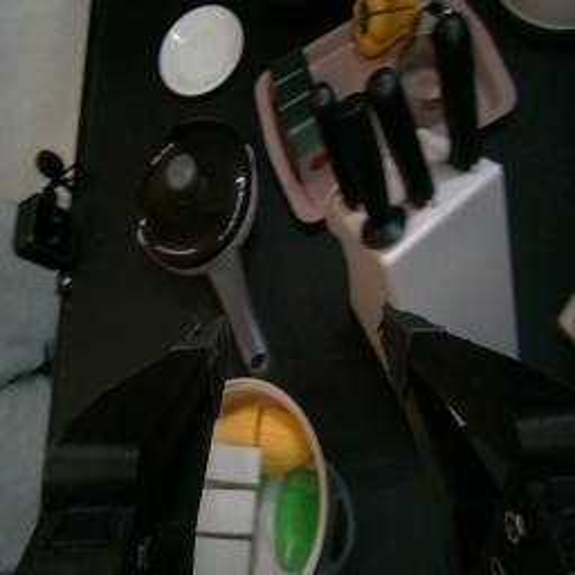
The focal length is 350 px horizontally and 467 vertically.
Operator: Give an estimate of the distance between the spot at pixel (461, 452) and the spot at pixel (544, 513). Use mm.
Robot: 42 mm
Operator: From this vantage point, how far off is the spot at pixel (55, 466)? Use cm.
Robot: 7.1 cm
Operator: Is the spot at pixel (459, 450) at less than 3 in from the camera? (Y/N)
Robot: N
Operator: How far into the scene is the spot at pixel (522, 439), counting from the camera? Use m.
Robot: 0.070 m
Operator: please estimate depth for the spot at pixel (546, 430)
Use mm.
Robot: 71 mm
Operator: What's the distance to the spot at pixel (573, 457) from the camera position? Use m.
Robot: 0.070 m
